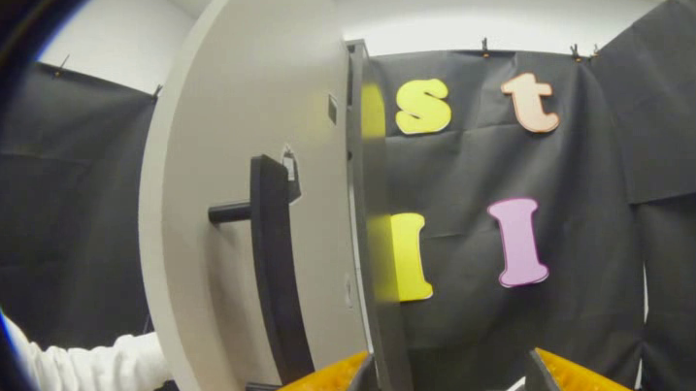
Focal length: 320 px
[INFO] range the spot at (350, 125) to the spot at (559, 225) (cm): 65.2
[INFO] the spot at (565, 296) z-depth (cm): 65.5
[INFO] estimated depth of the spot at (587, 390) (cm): 6.5
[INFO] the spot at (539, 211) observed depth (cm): 73.6
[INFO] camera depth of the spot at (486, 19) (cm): 95.3
